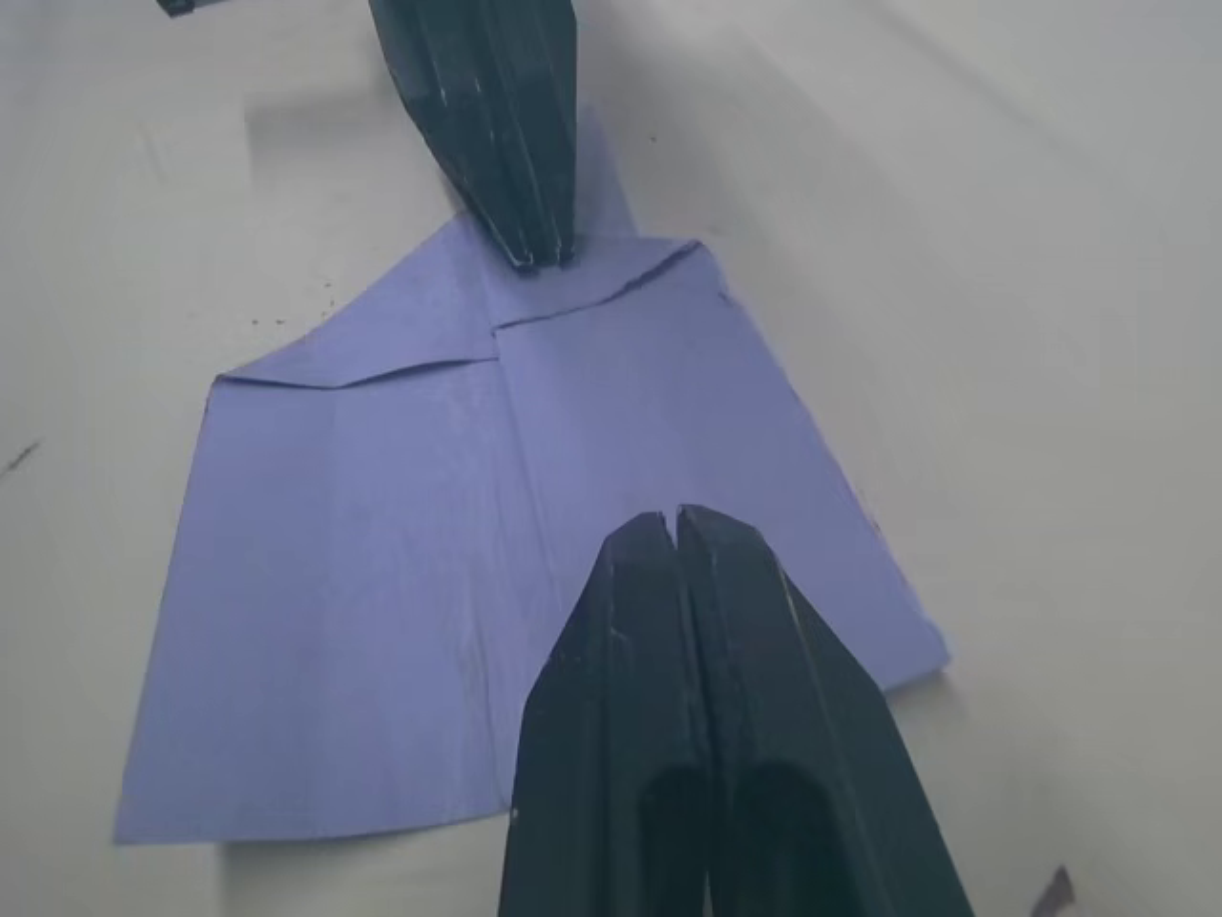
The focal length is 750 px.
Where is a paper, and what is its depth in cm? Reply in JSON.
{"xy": [413, 478], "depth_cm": 11.8}
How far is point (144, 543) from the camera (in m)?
0.117
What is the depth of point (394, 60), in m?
0.132
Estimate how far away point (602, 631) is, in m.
0.067
